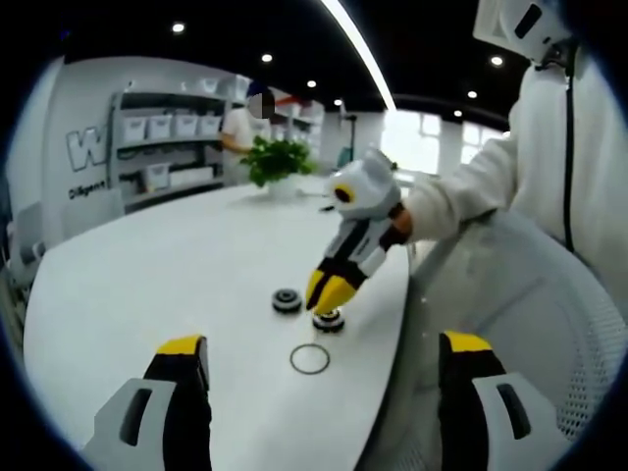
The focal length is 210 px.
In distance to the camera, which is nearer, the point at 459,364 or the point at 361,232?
the point at 459,364

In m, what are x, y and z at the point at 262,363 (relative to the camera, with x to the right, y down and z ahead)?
(-0.063, 0.134, 0.194)

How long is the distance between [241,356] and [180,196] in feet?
9.468

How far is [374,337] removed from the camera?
9.48 inches

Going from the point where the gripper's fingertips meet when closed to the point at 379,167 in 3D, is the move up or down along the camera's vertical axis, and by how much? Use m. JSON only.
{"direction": "up", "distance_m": 0.137}

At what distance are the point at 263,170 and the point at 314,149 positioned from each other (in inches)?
155.84

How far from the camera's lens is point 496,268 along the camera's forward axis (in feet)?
0.608

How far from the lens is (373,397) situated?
0.160 meters

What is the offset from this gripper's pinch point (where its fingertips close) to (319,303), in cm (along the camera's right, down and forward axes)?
(-0.4, 0.8, 9.8)

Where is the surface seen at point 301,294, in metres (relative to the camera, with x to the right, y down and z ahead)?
(-0.028, 0.084, 0.318)

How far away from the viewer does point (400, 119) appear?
4241mm

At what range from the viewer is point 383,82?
2.856m

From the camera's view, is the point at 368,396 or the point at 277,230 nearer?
the point at 368,396

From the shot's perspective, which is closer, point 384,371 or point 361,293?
point 384,371

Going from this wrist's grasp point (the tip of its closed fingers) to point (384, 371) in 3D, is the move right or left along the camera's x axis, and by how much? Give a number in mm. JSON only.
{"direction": "right", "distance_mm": 68}

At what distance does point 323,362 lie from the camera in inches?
8.02

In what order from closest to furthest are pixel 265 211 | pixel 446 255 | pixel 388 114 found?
1. pixel 446 255
2. pixel 265 211
3. pixel 388 114

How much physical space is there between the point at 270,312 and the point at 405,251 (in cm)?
36.5

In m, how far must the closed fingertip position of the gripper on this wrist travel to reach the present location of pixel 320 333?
0.142

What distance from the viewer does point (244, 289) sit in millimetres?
318

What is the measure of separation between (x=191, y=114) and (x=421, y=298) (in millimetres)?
3054

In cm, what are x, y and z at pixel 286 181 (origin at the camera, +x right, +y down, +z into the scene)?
(-15.4, -27.5, 92.3)

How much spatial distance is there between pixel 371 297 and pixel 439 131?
5307mm

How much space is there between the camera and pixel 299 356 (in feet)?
0.687

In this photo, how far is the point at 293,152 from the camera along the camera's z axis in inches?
33.94

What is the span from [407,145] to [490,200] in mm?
5024

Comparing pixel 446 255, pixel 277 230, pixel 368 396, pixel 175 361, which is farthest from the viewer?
pixel 277 230
